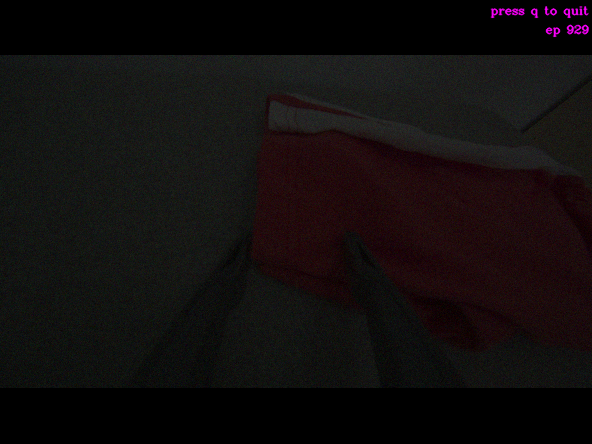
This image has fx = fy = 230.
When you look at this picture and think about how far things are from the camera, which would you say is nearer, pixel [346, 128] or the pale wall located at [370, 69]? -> pixel [346, 128]
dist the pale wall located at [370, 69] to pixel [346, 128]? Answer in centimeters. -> 35.1 cm
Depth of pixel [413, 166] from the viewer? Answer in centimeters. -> 16.3 cm
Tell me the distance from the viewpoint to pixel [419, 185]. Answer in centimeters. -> 15.1 cm
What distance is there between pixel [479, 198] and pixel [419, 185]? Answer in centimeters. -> 5.2 cm
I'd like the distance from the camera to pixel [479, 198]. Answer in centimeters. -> 16.0 cm
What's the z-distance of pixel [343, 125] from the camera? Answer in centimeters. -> 14.2 cm
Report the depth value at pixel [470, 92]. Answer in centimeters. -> 55.6 cm
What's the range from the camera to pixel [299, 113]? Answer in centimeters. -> 13.6 cm
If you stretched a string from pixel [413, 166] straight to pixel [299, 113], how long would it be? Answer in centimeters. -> 9.1 cm
